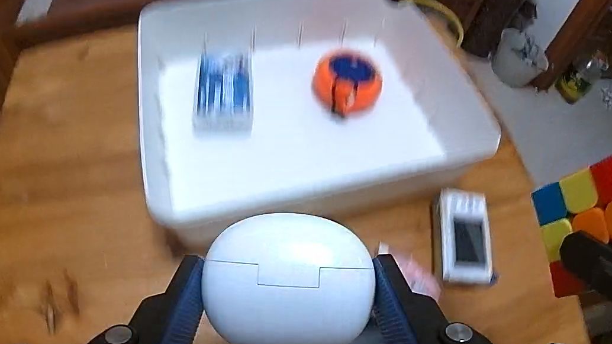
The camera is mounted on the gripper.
After rotating the image 180 degrees, does the orange tape measure appear to the left of the blue packet at (224,89)?
Answer: yes
Which way should the white divided bin at (403,142) slide to get farther from the centre of the photo, right or left?
Answer: right
Which side of the blue packet at (224,89), right or left in the camera view, faces away from the orange tape measure?
Answer: left
What sign is the white divided bin at (403,142)'s horizontal offset from centre if leftward counts as positive, negative or positive?
Answer: negative
